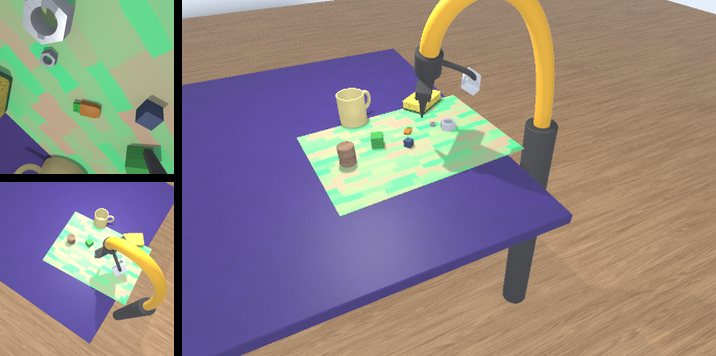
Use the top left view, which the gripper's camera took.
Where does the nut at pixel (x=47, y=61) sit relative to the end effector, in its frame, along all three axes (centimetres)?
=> left: 2.4 cm; up: 2.1 cm; forward: 10.5 cm
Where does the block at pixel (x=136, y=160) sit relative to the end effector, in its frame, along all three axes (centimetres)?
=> right: 8.0 cm; down: 9.4 cm; forward: 7.2 cm
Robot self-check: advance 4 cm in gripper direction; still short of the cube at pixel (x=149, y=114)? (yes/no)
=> yes
